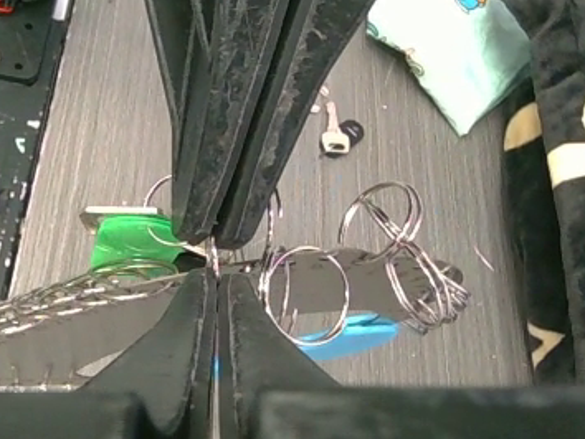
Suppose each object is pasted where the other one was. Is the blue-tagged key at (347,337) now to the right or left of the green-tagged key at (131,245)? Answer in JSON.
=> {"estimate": "left"}
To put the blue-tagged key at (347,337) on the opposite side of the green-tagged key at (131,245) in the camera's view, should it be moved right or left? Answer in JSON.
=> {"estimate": "left"}
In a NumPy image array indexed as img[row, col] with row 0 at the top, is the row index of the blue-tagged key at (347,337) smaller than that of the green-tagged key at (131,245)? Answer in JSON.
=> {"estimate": "no"}
